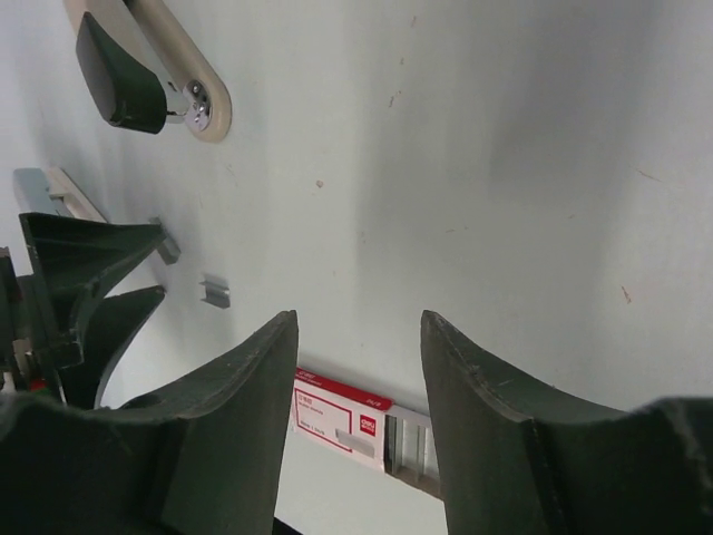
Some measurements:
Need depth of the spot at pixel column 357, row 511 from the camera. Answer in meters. 0.264 meters from the camera.
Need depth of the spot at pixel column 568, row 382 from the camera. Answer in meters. 0.169 meters from the camera.
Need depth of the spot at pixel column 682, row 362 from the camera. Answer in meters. 0.145 meters from the camera.
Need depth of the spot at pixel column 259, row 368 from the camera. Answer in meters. 0.094 meters from the camera.
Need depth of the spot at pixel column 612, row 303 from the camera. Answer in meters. 0.153 meters from the camera.
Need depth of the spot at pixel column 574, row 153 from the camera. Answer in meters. 0.148 meters from the camera.
